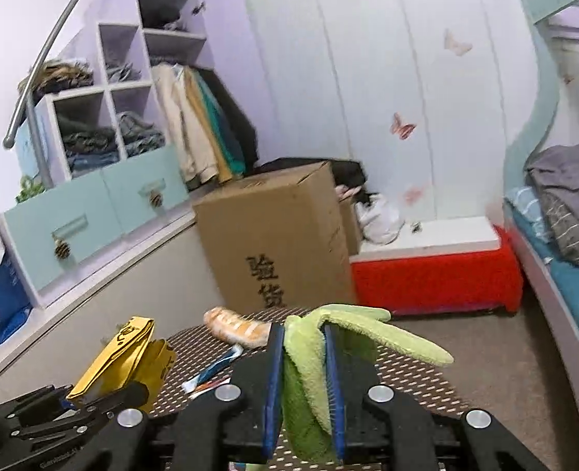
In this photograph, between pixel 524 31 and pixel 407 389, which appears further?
pixel 524 31

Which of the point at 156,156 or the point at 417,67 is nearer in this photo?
the point at 156,156

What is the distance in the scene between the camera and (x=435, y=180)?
1.466 meters

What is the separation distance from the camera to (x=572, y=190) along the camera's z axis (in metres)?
0.805

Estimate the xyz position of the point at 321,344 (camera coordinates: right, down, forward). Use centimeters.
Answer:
(1.1, 3.8, 10.7)

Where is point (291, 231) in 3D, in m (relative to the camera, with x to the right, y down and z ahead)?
(0.006, -0.012, 1.035)

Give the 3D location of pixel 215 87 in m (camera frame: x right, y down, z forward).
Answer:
(-0.362, -0.721, 1.408)

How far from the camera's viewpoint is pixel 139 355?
0.190 metres

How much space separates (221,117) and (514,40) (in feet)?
4.728

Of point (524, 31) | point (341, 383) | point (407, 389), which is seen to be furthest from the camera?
point (524, 31)

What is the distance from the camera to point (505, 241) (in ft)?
4.021

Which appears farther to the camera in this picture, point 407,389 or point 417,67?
point 417,67

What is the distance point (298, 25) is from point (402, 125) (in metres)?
0.741

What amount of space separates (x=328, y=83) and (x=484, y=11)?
90.3 centimetres

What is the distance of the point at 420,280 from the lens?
1.305 m

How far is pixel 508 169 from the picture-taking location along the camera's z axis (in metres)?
1.273

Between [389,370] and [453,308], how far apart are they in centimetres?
115.0

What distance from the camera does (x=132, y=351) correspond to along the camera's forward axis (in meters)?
0.191

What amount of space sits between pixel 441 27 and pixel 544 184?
85.7cm

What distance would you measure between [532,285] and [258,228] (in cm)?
110.0

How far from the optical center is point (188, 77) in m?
1.234

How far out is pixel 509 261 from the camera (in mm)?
1123

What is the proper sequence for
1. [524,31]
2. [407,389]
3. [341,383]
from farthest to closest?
[524,31] → [407,389] → [341,383]
